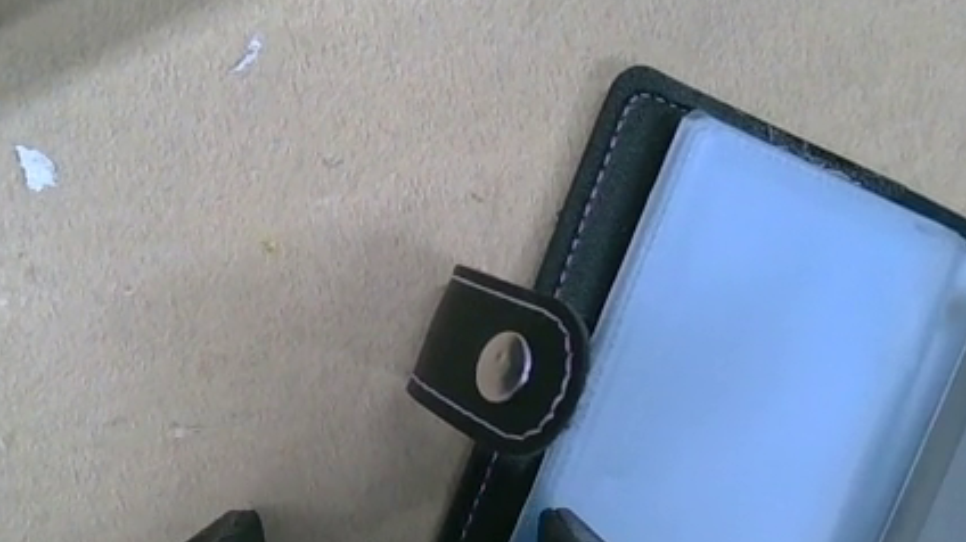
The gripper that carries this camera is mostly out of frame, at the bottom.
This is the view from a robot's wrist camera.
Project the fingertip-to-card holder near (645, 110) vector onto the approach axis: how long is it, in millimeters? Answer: 49
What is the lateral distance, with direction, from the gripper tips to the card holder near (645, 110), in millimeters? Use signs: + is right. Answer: 41
